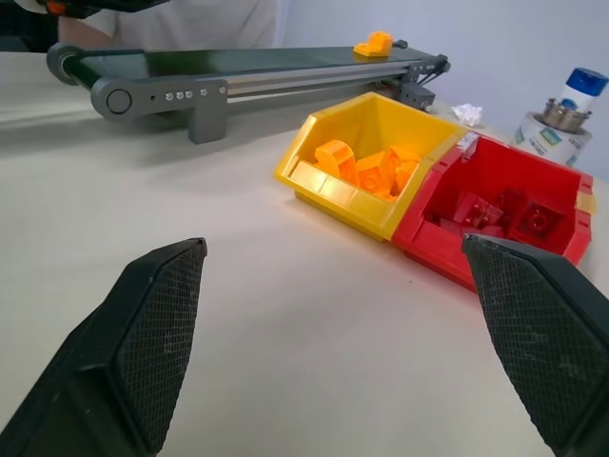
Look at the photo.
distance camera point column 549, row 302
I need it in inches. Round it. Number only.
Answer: 3
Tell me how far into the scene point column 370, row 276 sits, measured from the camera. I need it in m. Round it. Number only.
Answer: 0.28
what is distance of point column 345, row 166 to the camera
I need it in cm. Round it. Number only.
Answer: 33
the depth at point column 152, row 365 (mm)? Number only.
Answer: 67
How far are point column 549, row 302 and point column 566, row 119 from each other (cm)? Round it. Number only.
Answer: 57
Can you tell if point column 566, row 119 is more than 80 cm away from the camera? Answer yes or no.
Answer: no
